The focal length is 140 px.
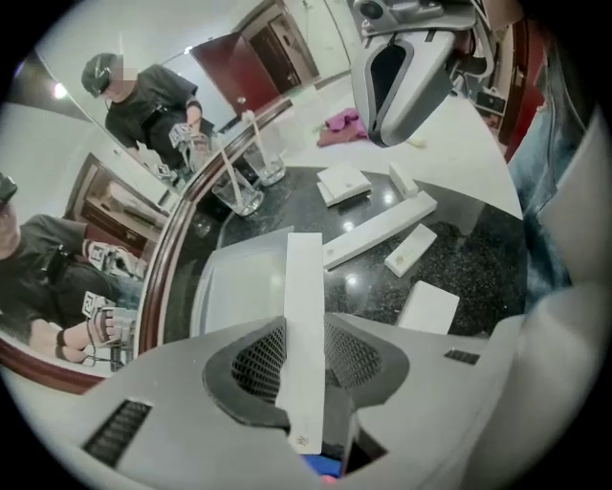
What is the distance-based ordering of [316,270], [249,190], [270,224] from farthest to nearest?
1. [249,190]
2. [270,224]
3. [316,270]

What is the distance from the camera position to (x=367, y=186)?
0.214 meters

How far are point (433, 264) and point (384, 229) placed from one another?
7.8 centimetres

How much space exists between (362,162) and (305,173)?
13.3cm

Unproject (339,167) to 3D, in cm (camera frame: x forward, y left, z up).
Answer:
(24.8, -7.2, 14.2)

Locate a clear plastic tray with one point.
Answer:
[239, 282]

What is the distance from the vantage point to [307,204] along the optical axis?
0.898ft

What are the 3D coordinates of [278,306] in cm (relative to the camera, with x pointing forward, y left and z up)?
(16.4, 2.8, -7.7)

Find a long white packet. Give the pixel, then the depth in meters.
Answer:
(304, 306), 0.111 meters

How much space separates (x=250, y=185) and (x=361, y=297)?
0.337 metres

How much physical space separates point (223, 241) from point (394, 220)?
36.6cm

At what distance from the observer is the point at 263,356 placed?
0.070 metres

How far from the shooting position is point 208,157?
27.4 centimetres

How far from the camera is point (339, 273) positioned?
19.0 centimetres

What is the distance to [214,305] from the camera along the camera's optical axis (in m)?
0.201

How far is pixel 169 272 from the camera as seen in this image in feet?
0.653

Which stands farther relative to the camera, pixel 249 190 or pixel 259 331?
pixel 249 190

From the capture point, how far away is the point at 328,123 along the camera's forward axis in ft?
1.100

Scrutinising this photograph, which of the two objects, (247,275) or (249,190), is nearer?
(247,275)
